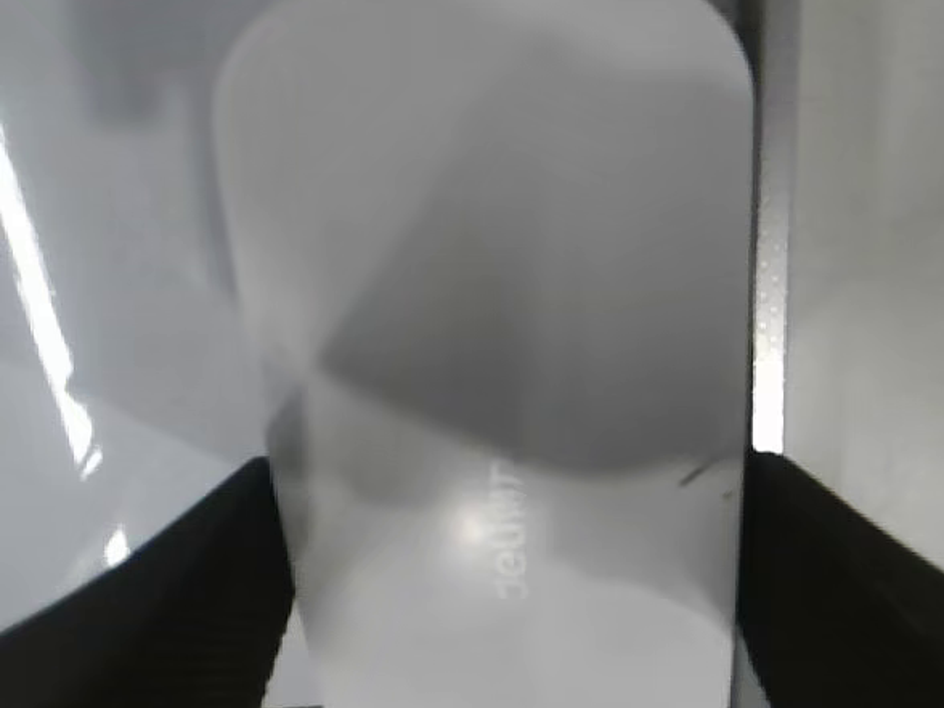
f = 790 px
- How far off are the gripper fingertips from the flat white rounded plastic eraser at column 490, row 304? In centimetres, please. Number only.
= 4.1
